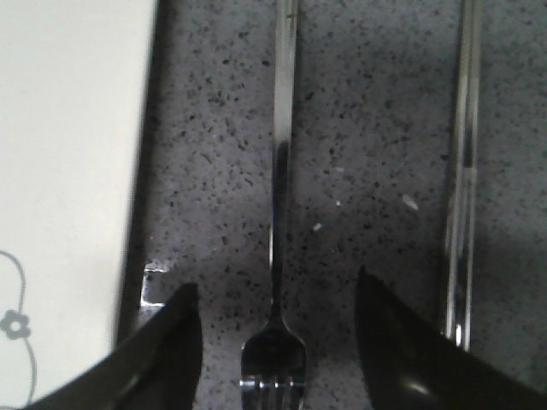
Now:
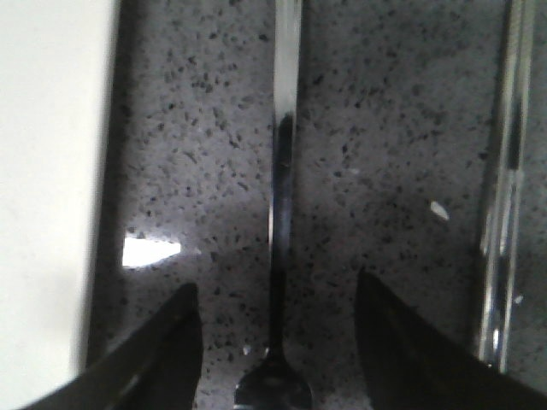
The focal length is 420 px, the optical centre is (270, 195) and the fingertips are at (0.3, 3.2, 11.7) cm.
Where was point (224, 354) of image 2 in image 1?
[232, 324]
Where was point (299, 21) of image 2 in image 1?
[294, 52]
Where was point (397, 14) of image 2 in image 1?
[371, 44]
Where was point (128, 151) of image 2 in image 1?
[156, 153]
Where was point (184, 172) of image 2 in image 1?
[201, 171]
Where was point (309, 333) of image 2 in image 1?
[304, 305]
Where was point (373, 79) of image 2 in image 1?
[354, 95]
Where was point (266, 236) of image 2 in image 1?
[267, 223]
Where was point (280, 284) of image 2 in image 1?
[279, 264]
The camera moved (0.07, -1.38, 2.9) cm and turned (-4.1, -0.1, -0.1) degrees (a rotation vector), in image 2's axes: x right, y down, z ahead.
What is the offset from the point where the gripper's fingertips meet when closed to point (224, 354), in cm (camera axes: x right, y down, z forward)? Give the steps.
Match in image 1: (232, 324)
Lens distortion: small
Corrected for the turn = (232, 324) rotated by (4.1, 0.1, 0.1) degrees = (233, 292)
Shift in y = 292 − 354 = -62 px
Pixels from centre = 292 − 195 = 97 px
Depth = (focal length × move down − pixels from centre × move ahead) / shift = (420 × (-1.38) − 97 × 2.9) / (-62) = (-579.6 − 281.3) / (-62) = -860.9 / (-62) = 13.9 cm
Right of the camera = (x − centre x) × depth / focal length = (224 − 270) × 13.9 / 420 = -1.5 cm
Down from the camera = (y − centre y) × depth / focal length = (354 − 195) × 13.9 / 420 = 5.3 cm
Offset = (right, down, depth) − fingertips = (-1.5, 5.3, 13.9) − (0.3, 3.2, 11.7) = (-1.8, 2.1, 2.2) cm
Would closing now pinch that exact spot? no
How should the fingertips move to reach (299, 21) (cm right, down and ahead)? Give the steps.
Match in image 1: (294, 52)
Lens distortion: small
Corrected for the turn = (294, 52) rotated by (4.1, 0.1, 0.1) degrees = (296, 18)
Shift in x = 296 − 299 = -3 px, too small to triangulate
Depth ≈ 13.1 cm
Right of the camera = (x − centre x) × depth / focal length = (299 − 270) × 13.1 / 420 = 0.9 cm
Down from the camera = (y − centre y) × depth / focal length = (21 − 195) × 13.1 / 420 = -5.4 cm
Offset = (right, down, depth) − fingertips = (0.9, -5.4, 13.1) − (0.3, 3.2, 11.7) = (0.6, -8.6, 1.4) cm
Would closing now pinch that exact spot? no
